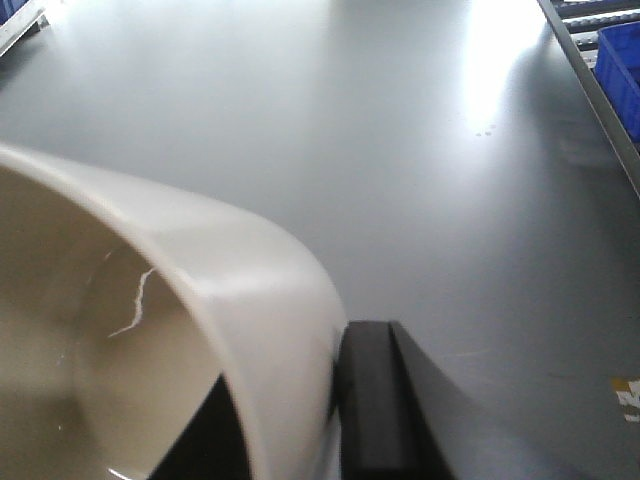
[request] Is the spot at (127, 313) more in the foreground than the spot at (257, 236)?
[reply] No.
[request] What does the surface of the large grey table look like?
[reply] It is smooth and plain, with a bright patch of reflected light.
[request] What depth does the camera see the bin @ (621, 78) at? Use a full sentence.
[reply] The camera is separated from the bin @ (621, 78) by 142.2 centimetres.
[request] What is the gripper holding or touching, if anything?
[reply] The dark gripper seems to be holding a pale, round, hollow object like a cup or bowl.
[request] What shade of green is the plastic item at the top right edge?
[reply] It isn't green; it's blue.
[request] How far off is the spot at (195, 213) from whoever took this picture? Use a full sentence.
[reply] The image puts the spot at (195, 213) at a depth of 9.7 centimetres.
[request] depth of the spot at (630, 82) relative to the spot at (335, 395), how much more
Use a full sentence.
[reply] The spot at (630, 82) is more remote from the camera than the spot at (335, 395) by 124.9 centimetres.
